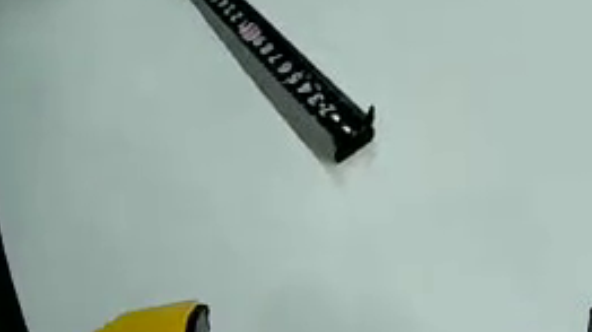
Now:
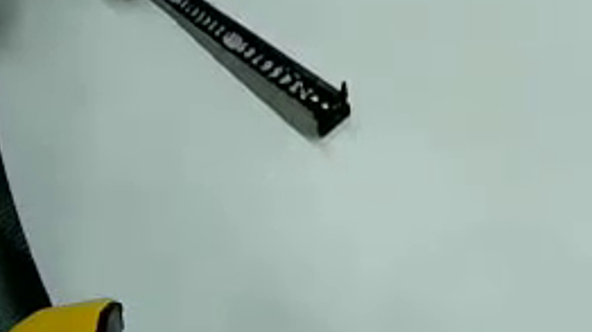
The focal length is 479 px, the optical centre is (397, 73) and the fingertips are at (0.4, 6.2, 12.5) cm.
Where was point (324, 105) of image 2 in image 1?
[346, 127]
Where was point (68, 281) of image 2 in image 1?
[45, 285]
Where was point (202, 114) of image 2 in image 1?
[206, 112]
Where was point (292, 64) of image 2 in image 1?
[314, 71]
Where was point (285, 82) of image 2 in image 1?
[304, 92]
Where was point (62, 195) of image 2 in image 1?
[46, 182]
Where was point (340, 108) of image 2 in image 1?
[363, 133]
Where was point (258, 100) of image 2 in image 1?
[271, 106]
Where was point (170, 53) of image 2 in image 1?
[180, 32]
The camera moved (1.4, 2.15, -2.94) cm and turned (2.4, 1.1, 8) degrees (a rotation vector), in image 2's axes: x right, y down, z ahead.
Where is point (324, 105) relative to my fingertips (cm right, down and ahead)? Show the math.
In image 1: (346, 127)
Lens distortion: small
Corrected for the turn = (346, 127) rotated by (-2.4, -1.1, -8) degrees = (346, 155)
Shift in y = 155 - 105 = 50 px
Pixels from centre = 155 - 73 = 82 px
Depth = (focal length * move down - pixels from centre * move ahead) / shift = (479 * 2.15 - 82 * (-2.94)) / 50 = (1029.85 - (-241.08)) / 50 = 1270.93 / 50 = 25.4 cm
Right of the camera = (x - centre x) * depth / focal length = (324 - 397) * 25.4 / 479 = -3.9 cm
Down from the camera = (y - centre y) * depth / focal length = (105 - 73) * 25.4 / 479 = 1.7 cm
Offset = (right, down, depth) - fingertips = (-3.9, 1.7, 25.4) - (0.4, 6.2, 12.5) = (-4.3, -4.5, 12.9) cm
If I closed now, would that point be between the fingertips? no
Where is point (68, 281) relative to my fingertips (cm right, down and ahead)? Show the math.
In image 1: (45, 285)
Lens distortion: too large to triangulate
Depth by eye ~ 19.1 cm
Right of the camera ~ -17.3 cm
Down from the camera ~ 10.9 cm
Offset = (right, down, depth) - fingertips = (-17.3, 10.9, 19.1) - (0.4, 6.2, 12.5) = (-17.7, 4.7, 6.6) cm
If I closed now, would that point be between the fingertips? no
